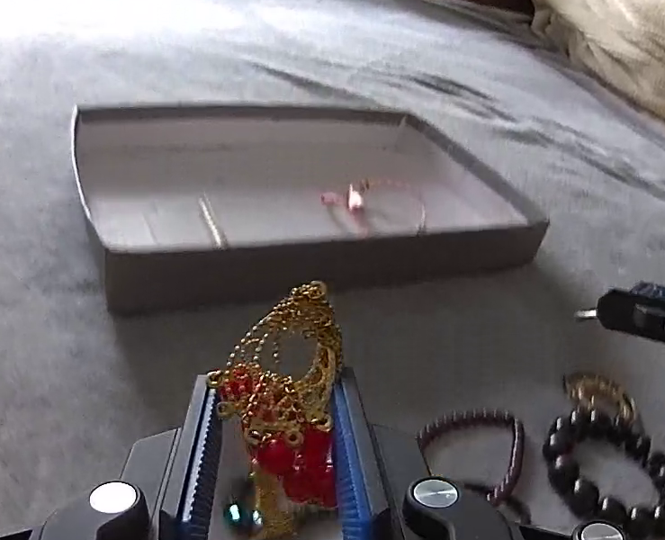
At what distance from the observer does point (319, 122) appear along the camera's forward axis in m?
0.460

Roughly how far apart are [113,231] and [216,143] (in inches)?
5.93

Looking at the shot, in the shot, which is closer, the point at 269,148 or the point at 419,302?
the point at 419,302

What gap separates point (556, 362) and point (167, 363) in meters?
0.212

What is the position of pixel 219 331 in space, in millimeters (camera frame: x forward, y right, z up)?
(258, -53, -29)

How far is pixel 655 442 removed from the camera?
0.259 metres

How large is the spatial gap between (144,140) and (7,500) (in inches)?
11.79

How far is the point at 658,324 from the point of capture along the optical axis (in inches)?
8.08

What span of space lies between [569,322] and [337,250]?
165 millimetres

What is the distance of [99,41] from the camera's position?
0.608 m

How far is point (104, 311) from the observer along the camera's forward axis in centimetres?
25.0

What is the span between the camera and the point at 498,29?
3.983ft

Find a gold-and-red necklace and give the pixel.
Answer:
(288, 382)

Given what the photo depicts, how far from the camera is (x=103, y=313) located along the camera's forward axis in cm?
24.8

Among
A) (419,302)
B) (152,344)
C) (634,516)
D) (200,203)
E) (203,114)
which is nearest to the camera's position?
(634,516)

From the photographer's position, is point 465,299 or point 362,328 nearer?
point 362,328

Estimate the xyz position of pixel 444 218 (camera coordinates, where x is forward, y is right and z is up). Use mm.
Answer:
(412, 85, 39)

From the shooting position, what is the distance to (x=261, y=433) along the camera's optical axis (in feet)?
0.417
